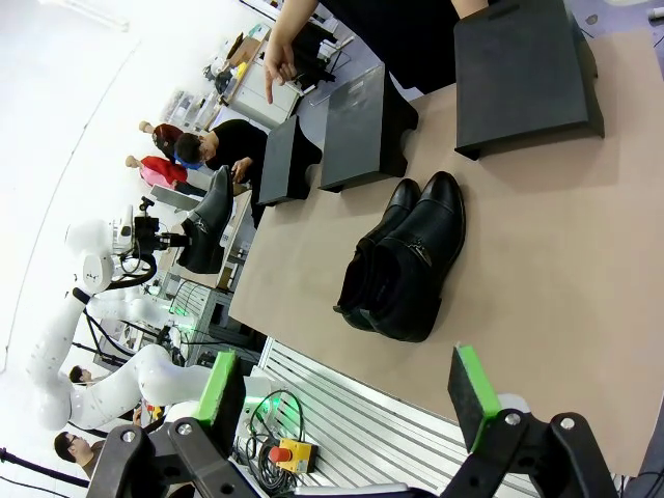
The distance between the lens and the table @ (x=540, y=260) is 414 mm.
The distance between the lens and the point at (x=627, y=217) is 329 mm.
The distance between the lens and the point at (x=404, y=339) is 514 mm.
